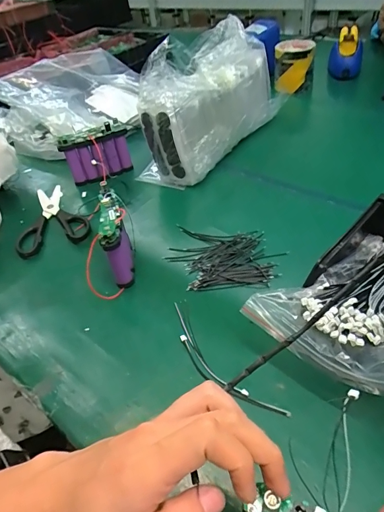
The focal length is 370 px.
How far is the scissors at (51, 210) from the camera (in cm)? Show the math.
Edge pixels: (15, 246), (90, 223)
Real span across the line of sight ≈ 12.8 cm
Span in the image = sqrt((90 - 15)^2 + (246 - 223)^2) = 78 px
Depth = focal length * real span / span in the image = 370 * 12.8 / 78 = 60.7 cm
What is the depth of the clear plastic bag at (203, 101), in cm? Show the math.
Edge pixels: (152, 155), (286, 97)
Real span across the line of sight ≈ 26.3 cm
Span in the image = sqrt((286 - 152)^2 + (155 - 97)^2) = 146 px
Depth = focal length * real span / span in the image = 370 * 26.3 / 146 = 66.7 cm
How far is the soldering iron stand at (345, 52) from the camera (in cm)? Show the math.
Edge pixels: (353, 24), (346, 80)
Real span across the line of sight ≈ 13.6 cm
Span in the image = sqrt((353 - 346)^2 + (80 - 24)^2) = 56 px
Depth = focal length * real span / span in the image = 370 * 13.6 / 56 = 89.9 cm
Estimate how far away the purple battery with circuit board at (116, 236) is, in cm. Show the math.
Edge pixels: (101, 186), (127, 288)
Real span across the line of sight ≈ 13.3 cm
Span in the image = sqrt((127 - 101)^2 + (288 - 186)^2) = 105 px
Depth = focal length * real span / span in the image = 370 * 13.3 / 105 = 46.9 cm
